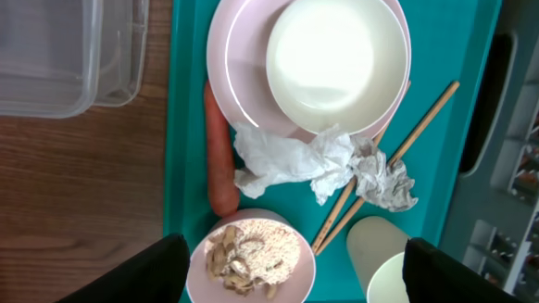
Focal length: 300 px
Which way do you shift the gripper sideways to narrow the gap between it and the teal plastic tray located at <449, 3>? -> right
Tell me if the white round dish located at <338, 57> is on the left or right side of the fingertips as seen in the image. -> right
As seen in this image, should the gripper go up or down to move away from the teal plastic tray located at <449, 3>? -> down
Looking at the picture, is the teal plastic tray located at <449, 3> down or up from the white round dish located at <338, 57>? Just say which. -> up
